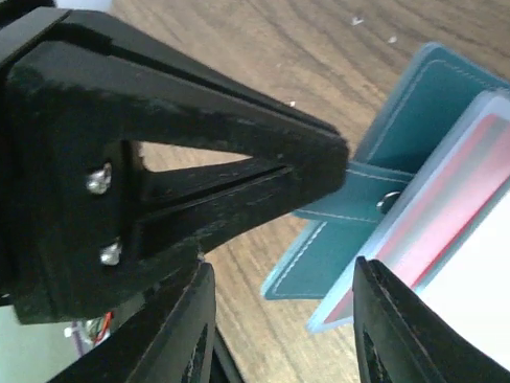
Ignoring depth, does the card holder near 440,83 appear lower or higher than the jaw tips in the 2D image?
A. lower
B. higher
B. higher
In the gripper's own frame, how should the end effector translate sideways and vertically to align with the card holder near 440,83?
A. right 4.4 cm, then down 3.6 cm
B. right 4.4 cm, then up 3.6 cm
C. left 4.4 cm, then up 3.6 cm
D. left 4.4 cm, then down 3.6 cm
B. right 4.4 cm, then up 3.6 cm
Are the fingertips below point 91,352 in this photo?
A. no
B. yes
A. no
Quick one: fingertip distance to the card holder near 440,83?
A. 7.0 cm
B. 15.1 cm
A. 7.0 cm
